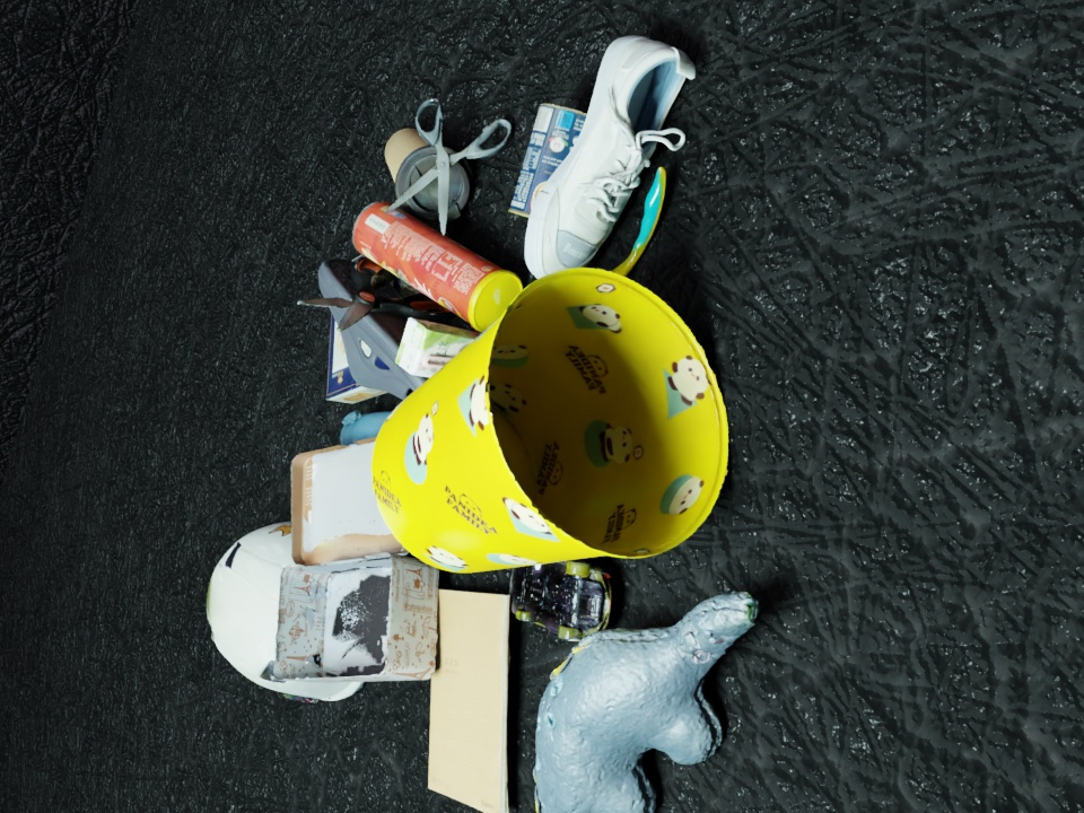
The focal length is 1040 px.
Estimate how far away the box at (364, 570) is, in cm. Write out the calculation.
Opposite edges: (358, 443), (358, 683)
Physical size across the view ≈ 26.4 cm
Apparent size = 683 - 443 = 240 px
Depth = focal length * physical size / apparent size = 1040 * 26.4 / 240 = 114.4 cm
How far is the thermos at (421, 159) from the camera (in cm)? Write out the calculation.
Opposite edges: (383, 148), (464, 207)
Physical size across the view ≈ 12.0 cm
Apparent size = sqrt((464 - 383)^2 + (207 - 148)^2) = 100 px
Depth = focal length * physical size / apparent size = 1040 * 12.0 / 100 = 124.8 cm
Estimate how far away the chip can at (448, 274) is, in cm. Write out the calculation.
Opposite edges: (360, 212), (506, 309)
Physical size across the view ≈ 19.2 cm
Apparent size = sqrt((506 - 360)^2 + (309 - 212)^2) = 175 px
Depth = focal length * physical size / apparent size = 1040 * 19.2 / 175 = 114.1 cm
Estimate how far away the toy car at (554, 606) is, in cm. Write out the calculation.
Opposite edges: (509, 601), (612, 601)
Physical size across the view ≈ 9.5 cm
Apparent size = 612 - 509 = 103 px
Depth = focal length * physical size / apparent size = 1040 * 9.5 / 103 = 95.9 cm
